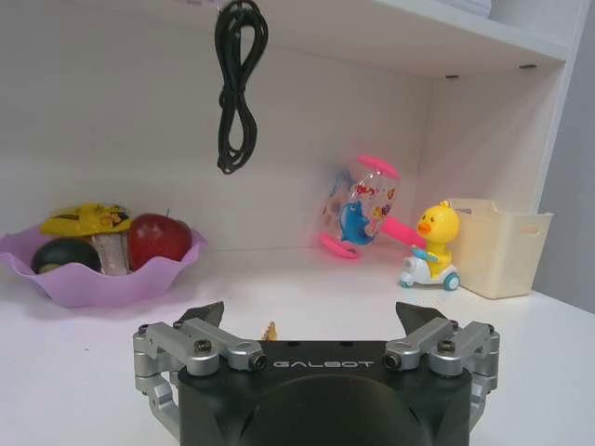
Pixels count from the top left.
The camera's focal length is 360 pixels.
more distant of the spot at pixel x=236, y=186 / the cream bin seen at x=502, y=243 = The spot at pixel x=236, y=186
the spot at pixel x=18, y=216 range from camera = 46.7cm
